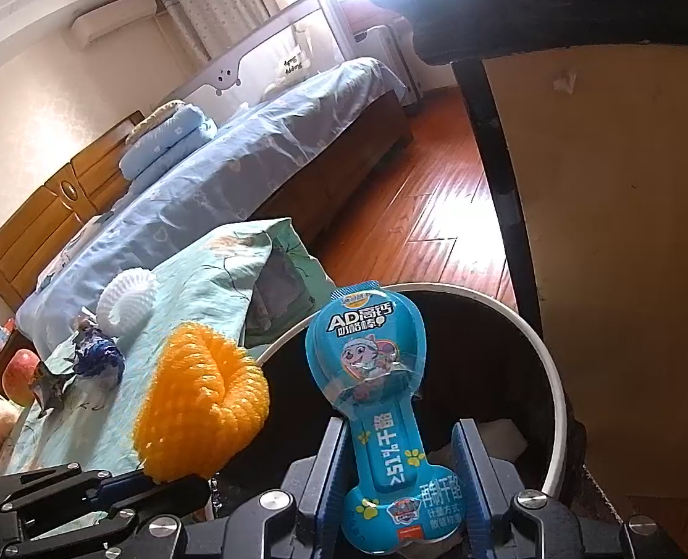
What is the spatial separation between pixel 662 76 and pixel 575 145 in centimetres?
5.9

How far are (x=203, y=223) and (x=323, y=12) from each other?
139.7 cm

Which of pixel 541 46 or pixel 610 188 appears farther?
pixel 610 188

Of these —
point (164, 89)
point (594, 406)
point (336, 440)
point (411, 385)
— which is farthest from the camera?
point (164, 89)

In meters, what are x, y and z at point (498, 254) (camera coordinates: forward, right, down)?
(0.935, 0.398, -0.073)

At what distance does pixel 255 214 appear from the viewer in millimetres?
1090

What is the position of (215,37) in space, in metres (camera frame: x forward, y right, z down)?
(2.651, -1.164, -2.095)

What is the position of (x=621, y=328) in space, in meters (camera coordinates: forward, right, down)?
(0.207, 0.187, 0.028)

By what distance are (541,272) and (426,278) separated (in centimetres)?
78.8

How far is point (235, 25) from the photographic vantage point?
8.233 feet

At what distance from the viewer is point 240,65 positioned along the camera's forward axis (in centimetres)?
205.3

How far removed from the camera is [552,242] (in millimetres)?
198

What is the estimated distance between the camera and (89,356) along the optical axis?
286mm

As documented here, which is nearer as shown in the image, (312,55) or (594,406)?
(594,406)

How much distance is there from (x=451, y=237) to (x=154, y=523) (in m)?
1.104

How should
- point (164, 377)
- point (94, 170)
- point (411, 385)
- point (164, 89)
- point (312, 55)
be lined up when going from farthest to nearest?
point (164, 89)
point (94, 170)
point (312, 55)
point (164, 377)
point (411, 385)

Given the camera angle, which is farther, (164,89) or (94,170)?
(164,89)

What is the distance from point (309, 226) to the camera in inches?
51.00

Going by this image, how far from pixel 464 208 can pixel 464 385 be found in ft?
3.370

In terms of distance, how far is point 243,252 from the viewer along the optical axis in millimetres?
440

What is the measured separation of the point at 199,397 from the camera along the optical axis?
14.2cm

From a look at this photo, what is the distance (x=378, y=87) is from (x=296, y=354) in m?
1.633

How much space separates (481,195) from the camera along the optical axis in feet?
3.922
